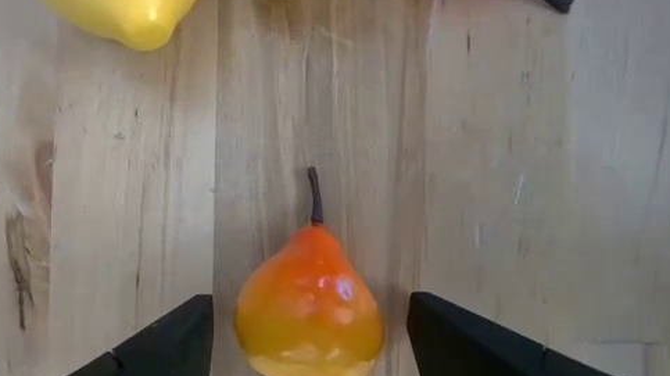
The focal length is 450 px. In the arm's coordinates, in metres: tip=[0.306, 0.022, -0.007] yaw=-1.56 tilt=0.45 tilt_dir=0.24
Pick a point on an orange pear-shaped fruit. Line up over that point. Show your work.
Orange pear-shaped fruit: pixel (310, 315)
Where the gripper would land: (320, 306)
Offset right in the image ≈ -0.002 m
Offset up in the image ≈ 0.000 m
Image right, in the arm's axes = (cos(yaw), sin(yaw)) = (cos(-1.56), sin(-1.56)) = (0.011, -1.000)
Image up, in the arm's axes = (-sin(yaw), cos(yaw)) = (1.000, 0.011)
Move = offset right × image right + offset up × image up = -0.002 × (0.011, -1.000) + 0.000 × (1.000, 0.011) = (0.000, 0.002) m
New position = tip + move = (0.306, 0.022) + (0.000, 0.002) = (0.306, 0.024) m
Distance to move = √(0.000² + 0.002²) = 0.002 m
Lined up before the move (within 0.02 m)? 0.002 < 0.02, so yes
